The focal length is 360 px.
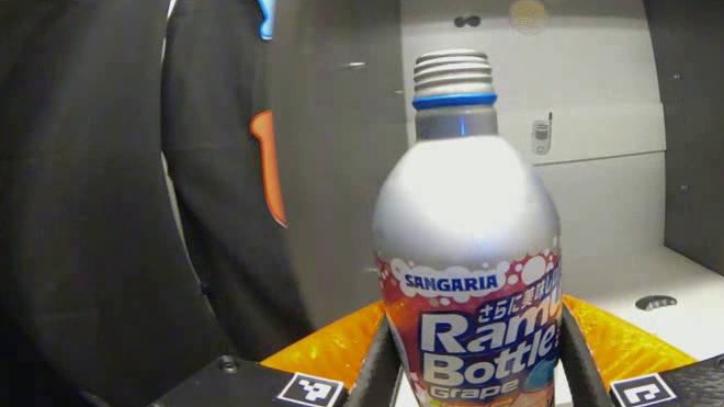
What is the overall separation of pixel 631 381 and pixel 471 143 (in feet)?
0.281

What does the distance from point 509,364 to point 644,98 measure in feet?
1.250

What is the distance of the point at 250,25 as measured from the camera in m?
0.393

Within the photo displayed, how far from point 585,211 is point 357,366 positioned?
34.8cm

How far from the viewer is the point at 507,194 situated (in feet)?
0.276

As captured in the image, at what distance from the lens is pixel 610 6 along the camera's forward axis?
0.266m

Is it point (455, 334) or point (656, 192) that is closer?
point (455, 334)

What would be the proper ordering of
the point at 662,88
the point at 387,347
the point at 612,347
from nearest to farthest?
the point at 612,347
the point at 387,347
the point at 662,88

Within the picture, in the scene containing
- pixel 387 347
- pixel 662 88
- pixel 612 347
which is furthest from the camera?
pixel 662 88

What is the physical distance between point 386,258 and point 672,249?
39.8 centimetres

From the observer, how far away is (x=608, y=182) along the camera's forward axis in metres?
0.321

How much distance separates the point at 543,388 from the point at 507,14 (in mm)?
391

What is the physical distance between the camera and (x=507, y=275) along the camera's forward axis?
0.260ft

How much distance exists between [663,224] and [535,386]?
1.218 ft

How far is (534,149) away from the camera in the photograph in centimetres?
33.6

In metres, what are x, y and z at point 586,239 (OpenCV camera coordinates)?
(0.250, 0.057, 0.342)

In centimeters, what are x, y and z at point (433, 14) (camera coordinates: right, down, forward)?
(6.6, -23.6, 33.3)

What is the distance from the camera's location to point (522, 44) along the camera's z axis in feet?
1.023

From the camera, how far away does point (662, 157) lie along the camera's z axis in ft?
0.954

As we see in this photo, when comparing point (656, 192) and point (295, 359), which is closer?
point (295, 359)

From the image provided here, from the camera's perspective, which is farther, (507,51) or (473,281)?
(507,51)

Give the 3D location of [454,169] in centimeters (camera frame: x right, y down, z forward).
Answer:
(2.4, -1.0, 8.9)

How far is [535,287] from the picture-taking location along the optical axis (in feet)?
0.272
